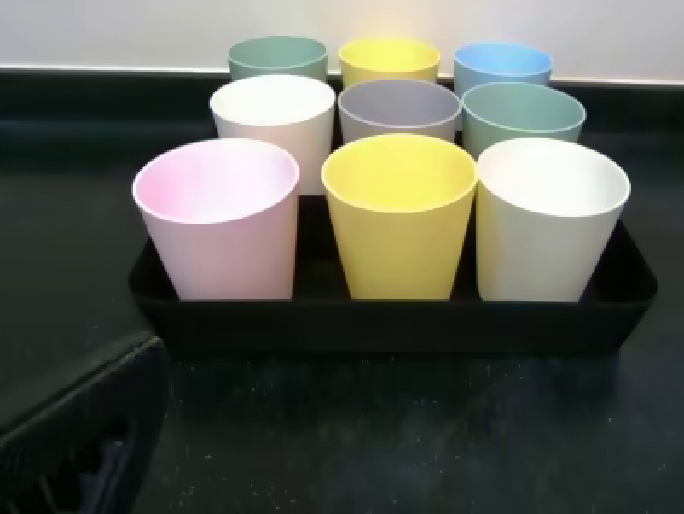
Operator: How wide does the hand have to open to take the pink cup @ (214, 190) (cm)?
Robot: 6.7 cm
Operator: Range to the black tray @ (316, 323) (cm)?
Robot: 27.3 cm
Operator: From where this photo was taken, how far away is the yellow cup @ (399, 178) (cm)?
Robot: 30.4 cm
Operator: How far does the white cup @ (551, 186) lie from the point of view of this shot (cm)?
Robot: 30.8 cm
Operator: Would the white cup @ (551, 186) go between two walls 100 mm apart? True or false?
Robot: true
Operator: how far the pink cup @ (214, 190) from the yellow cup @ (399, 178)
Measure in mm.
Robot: 100 mm
